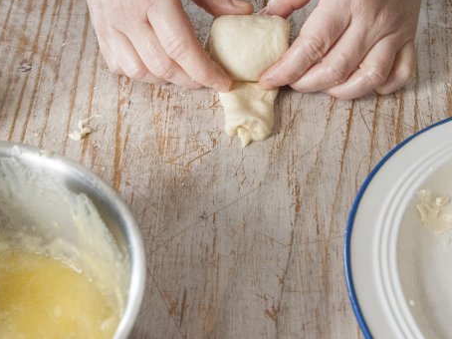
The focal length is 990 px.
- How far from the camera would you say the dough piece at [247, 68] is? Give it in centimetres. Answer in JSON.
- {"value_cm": 68.7}
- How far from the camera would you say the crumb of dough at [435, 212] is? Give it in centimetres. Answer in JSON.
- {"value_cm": 62.0}
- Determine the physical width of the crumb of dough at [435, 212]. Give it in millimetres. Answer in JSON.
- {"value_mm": 21}
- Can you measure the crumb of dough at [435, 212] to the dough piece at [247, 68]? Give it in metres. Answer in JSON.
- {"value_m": 0.166}
